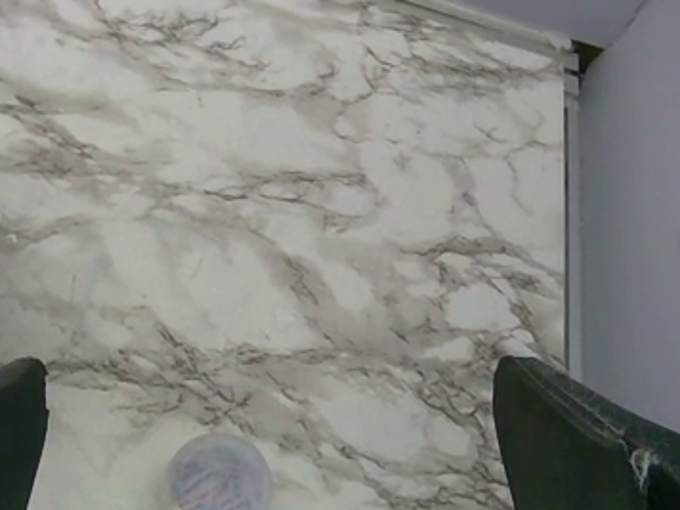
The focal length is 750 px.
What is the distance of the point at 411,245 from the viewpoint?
573 mm

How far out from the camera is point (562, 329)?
1.899 feet

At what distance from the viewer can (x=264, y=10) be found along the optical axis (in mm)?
634

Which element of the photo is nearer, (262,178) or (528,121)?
(262,178)

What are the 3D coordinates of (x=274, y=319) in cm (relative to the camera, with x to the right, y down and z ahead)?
(-4.5, 4.4, 51.4)

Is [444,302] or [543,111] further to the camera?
[543,111]

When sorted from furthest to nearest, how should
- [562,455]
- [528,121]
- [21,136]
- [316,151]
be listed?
[528,121], [316,151], [21,136], [562,455]

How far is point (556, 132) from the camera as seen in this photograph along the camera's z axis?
66.7 cm

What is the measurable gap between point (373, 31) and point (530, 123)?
157 mm

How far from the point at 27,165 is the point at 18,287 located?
0.092 m

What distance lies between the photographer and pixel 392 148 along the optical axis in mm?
608

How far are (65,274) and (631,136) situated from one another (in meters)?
0.472

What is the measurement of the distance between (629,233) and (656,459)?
22.02 inches

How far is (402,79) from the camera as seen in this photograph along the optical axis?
2.109ft

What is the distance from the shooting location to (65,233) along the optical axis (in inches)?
19.60

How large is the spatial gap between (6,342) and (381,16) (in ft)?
1.370

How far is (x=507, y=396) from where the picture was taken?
0.465 ft

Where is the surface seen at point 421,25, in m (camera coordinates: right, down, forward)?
(0.072, -0.204, 0.679)

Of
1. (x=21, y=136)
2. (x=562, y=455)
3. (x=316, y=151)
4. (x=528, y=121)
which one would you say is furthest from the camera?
(x=528, y=121)

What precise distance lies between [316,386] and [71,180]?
22.1 cm

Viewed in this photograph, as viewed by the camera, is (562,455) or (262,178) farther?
(262,178)

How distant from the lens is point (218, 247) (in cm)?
52.6

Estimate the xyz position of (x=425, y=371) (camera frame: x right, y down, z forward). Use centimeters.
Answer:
(5.9, 8.2, 52.9)
